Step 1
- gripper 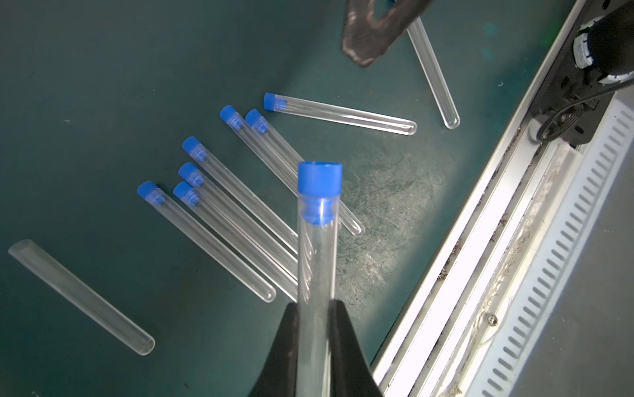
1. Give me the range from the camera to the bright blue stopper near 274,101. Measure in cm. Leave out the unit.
22
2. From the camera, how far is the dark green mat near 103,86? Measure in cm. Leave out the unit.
21
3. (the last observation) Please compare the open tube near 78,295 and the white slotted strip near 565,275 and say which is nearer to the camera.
open tube
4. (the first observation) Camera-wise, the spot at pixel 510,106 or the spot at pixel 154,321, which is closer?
spot at pixel 154,321
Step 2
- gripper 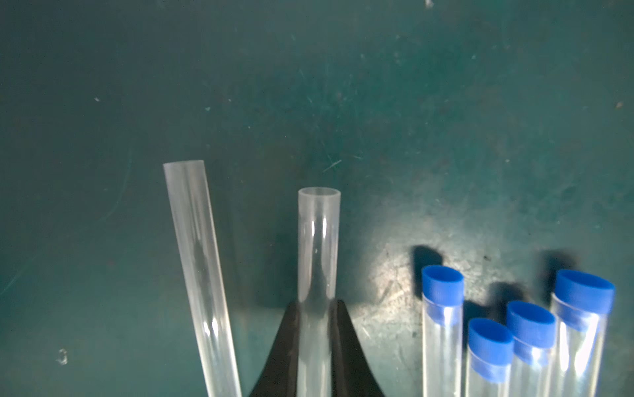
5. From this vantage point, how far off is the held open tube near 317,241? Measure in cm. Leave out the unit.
9
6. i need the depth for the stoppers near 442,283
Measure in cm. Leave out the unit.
9
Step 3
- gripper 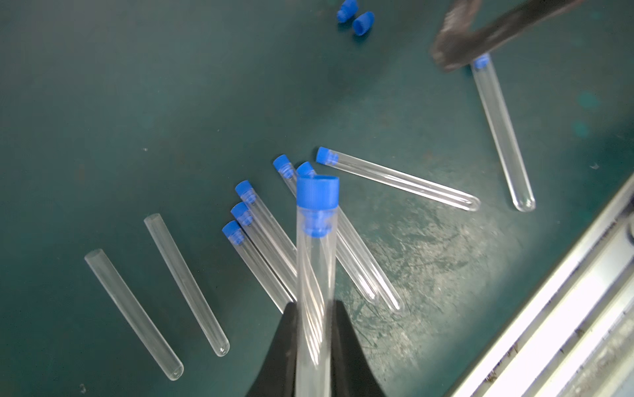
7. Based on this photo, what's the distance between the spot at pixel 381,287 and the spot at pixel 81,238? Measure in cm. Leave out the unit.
32
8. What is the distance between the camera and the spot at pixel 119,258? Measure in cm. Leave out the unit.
23
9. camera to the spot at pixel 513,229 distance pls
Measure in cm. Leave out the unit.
21
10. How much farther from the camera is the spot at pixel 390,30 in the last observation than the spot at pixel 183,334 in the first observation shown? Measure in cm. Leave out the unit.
3
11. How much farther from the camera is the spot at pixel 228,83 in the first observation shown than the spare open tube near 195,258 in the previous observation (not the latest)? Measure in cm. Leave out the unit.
12
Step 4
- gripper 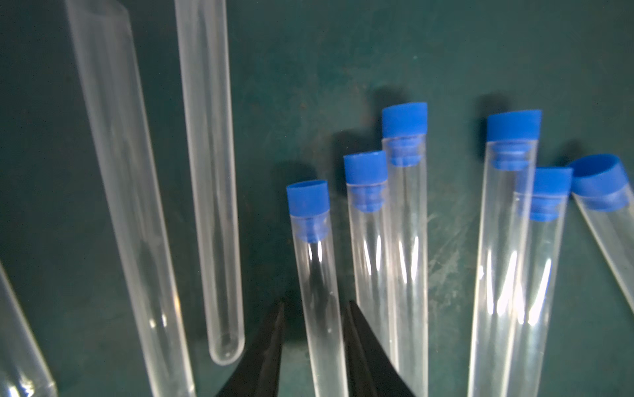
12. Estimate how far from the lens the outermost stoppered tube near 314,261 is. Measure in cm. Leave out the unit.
8
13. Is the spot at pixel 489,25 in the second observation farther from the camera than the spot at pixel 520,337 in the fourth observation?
No
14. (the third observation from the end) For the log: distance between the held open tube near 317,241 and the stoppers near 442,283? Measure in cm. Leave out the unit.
5
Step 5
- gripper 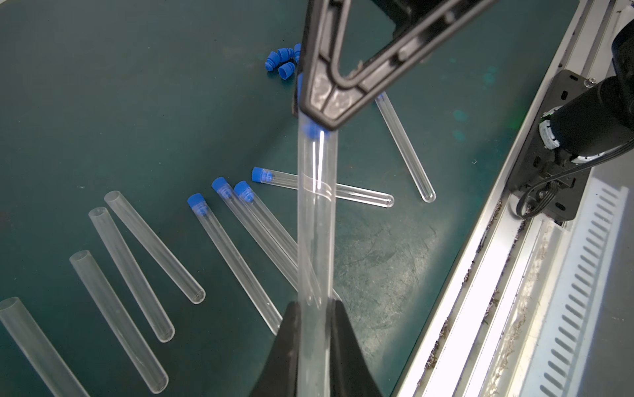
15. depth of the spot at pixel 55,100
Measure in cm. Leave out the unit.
28
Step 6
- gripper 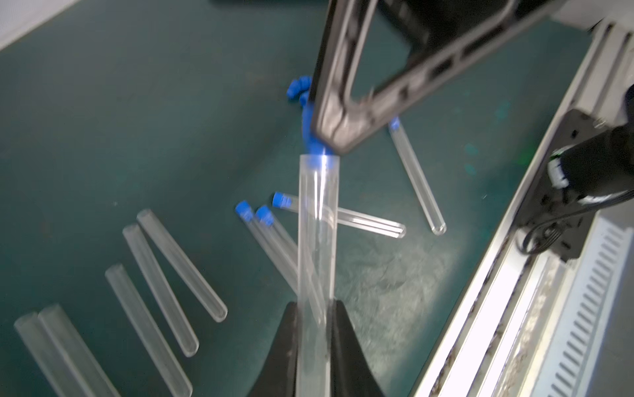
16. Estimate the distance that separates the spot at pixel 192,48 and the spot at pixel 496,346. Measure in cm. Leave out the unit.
53
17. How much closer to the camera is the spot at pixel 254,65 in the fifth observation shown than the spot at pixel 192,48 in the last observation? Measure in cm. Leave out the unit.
5
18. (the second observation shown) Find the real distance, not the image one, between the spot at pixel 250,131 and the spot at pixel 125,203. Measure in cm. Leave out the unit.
7
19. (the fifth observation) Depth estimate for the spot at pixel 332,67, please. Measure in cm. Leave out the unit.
7
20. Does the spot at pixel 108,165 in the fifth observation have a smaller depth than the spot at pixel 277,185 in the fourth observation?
No
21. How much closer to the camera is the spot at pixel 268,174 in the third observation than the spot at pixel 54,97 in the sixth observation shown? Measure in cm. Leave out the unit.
8
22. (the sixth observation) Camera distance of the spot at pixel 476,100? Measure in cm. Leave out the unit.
32
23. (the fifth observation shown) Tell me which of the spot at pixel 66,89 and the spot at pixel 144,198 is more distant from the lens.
spot at pixel 66,89
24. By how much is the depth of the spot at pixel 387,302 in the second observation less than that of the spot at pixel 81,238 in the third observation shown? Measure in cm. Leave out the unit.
14
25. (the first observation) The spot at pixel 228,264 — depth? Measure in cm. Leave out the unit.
21
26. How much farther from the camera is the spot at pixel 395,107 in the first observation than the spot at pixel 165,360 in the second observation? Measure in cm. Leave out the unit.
12
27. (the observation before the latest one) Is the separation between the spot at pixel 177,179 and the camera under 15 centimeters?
No
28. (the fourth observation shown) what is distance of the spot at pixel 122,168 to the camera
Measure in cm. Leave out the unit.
8
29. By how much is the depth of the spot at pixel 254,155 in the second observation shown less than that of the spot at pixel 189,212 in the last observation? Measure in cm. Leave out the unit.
17
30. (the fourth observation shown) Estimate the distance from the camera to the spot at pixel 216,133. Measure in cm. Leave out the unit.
8
